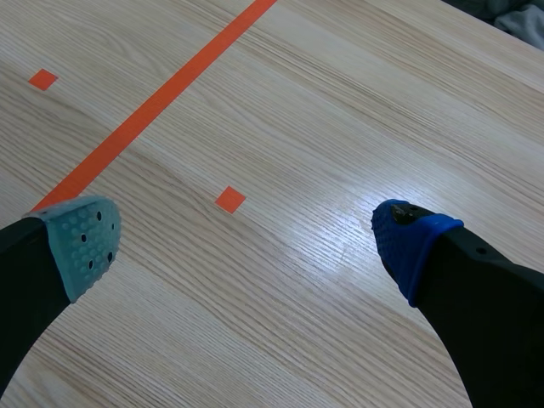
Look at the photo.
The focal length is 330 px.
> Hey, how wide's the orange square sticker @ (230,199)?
1.9 centimeters
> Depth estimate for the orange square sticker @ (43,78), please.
31.4 centimeters
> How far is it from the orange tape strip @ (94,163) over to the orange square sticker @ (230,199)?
12.3 centimeters
